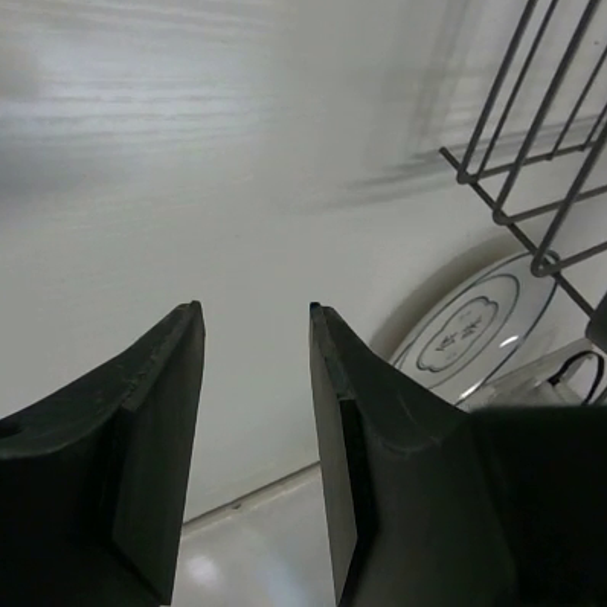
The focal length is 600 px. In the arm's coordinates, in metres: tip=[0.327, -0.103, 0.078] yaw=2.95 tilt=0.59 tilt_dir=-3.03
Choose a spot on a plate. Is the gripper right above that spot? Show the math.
Plate: pixel (476, 328)
Going straight down, the gripper lands at: (134, 173)
Gap right in the image ≈ 0.237 m
Gap up in the image ≈ -0.230 m
Image right, in the arm's axes = (cos(yaw), sin(yaw)) = (cos(2.95), sin(2.95)) = (-0.982, 0.190)
Image up, in the arm's axes = (-sin(yaw), cos(yaw)) = (-0.190, -0.982)
Move = gap right * image right + gap up * image up = 0.237 * (-0.982, 0.190) + (-0.230) * (-0.190, -0.982) = (-0.189, 0.271) m
Goal = tip + move = (0.327, -0.103) + (-0.189, 0.271) = (0.138, 0.168) m
Length of the move = sqrt((-0.189)^2 + 0.271^2) = 0.330 m
Lined up (within 0.02 m)? 0.330 >= 0.02, so no
